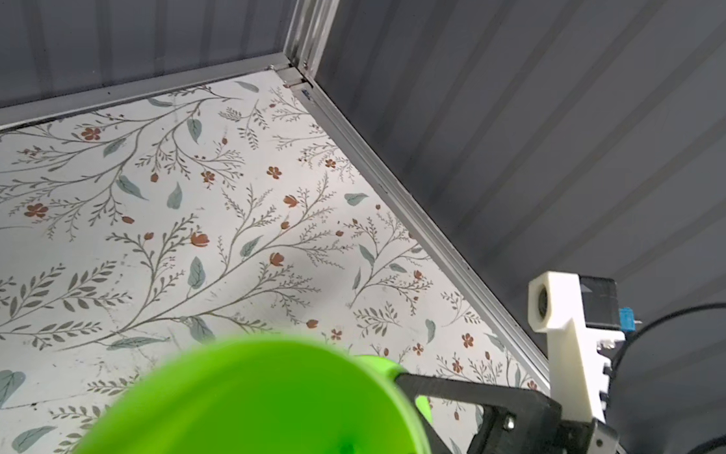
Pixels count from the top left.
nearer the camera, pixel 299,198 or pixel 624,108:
pixel 624,108
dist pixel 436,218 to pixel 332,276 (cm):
21.3
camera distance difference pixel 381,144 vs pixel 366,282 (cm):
16.3
